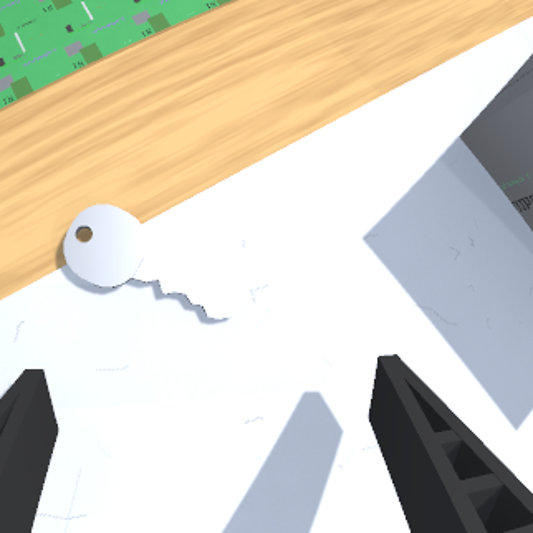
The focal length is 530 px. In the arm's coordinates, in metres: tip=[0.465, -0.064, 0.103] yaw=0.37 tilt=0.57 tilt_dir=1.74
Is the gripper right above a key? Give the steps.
Key: at (134, 260)
Spot straight below the gripper: (205, 394)
Offset right in the picture ~ -0.016 m
Offset up in the picture ~ 0.031 m
Picture right, in the arm's axes = (cos(yaw), sin(yaw)) = (cos(0.37), sin(0.37)) = (0.932, 0.362)
Picture up, in the arm's axes = (-sin(yaw), cos(yaw)) = (-0.362, 0.932)
Move = offset right * picture right + offset up * picture up = -0.016 * (0.932, 0.362) + 0.031 * (-0.362, 0.932) = (-0.026, 0.023) m
Target = tip + move = (0.465, -0.064) + (-0.026, 0.023) = (0.439, -0.041) m
Length of the move = sqrt((-0.026)**2 + 0.023**2) = 0.035 m
Lined up (within 0.02 m)? 0.035 >= 0.02, so no
